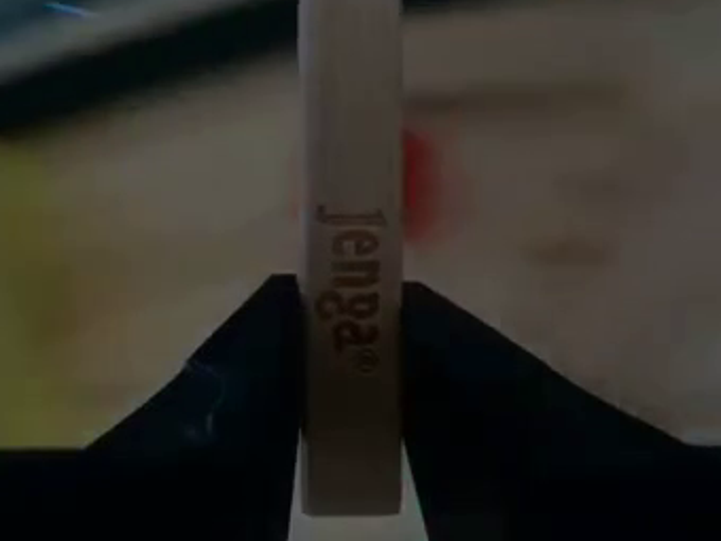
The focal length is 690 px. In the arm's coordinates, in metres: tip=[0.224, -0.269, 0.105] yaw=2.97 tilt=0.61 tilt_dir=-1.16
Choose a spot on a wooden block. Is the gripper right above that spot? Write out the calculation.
Wooden block: pixel (350, 228)
Going straight down, the gripper lands at: (352, 302)
Gap right in the image ≈ 0.003 m
Gap up in the image ≈ 0.011 m
Image right, in the arm's axes = (cos(yaw), sin(yaw)) = (cos(2.97), sin(2.97)) = (-0.985, 0.171)
Image up, in the arm's axes = (-sin(yaw), cos(yaw)) = (-0.171, -0.985)
Move = gap right × image right + gap up × image up = 0.003 × (-0.985, 0.171) + 0.011 × (-0.171, -0.985) = (-0.005, -0.010) m
Goal = tip + move = (0.224, -0.269) + (-0.005, -0.010) = (0.219, -0.279) m
Length of the move = √((-0.005)² + (-0.010)²) = 0.011 m
Lined up (within 0.02 m)? 0.011 < 0.02, so yes
